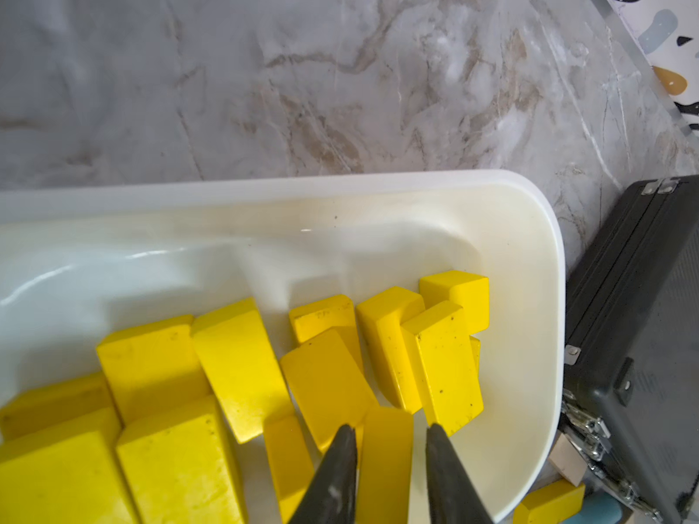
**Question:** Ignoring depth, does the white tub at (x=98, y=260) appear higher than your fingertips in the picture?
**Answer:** yes

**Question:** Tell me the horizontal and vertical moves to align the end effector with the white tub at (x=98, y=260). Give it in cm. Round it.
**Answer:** left: 10 cm; up: 4 cm

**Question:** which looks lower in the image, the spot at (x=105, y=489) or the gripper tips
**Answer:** the spot at (x=105, y=489)

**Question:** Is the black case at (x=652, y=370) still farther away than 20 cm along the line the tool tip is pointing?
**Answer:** no

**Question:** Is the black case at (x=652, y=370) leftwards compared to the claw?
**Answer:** no

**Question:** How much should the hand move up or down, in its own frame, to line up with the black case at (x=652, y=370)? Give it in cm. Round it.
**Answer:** down: 7 cm

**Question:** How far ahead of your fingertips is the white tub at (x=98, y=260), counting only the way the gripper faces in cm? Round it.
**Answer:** 3 cm

